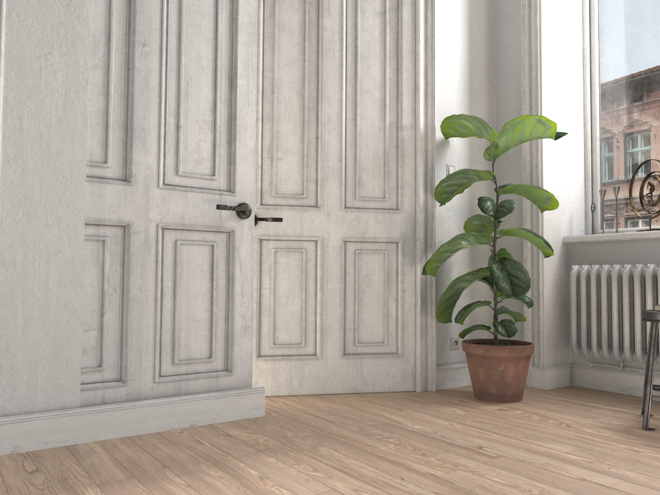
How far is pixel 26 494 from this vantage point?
1.74 metres

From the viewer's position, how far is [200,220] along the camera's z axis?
2.64 metres

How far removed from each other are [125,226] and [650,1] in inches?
133

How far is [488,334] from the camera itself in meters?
3.75

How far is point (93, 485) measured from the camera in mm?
1812

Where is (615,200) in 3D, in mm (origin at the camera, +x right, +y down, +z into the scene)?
(1734, -313, 3467)

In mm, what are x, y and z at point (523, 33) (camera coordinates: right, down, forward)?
(1233, -1396, 3650)

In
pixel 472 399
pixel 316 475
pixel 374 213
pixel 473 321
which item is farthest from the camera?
pixel 473 321

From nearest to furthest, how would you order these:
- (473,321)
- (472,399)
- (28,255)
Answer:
(28,255) < (472,399) < (473,321)

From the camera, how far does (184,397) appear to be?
253cm

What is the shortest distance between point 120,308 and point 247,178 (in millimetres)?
850

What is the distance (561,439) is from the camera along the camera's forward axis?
93.3 inches

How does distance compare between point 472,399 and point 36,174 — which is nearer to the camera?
point 36,174

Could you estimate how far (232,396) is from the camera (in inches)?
104

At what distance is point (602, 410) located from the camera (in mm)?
2920

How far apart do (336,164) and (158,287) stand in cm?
132

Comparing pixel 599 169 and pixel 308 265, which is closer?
pixel 308 265

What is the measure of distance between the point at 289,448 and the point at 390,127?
6.57 feet

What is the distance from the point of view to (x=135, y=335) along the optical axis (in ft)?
8.04

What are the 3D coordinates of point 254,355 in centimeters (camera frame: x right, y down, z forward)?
(-42, 57, 318)

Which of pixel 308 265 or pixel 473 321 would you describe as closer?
pixel 308 265

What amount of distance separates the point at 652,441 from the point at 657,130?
201cm

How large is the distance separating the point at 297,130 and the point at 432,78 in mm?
896
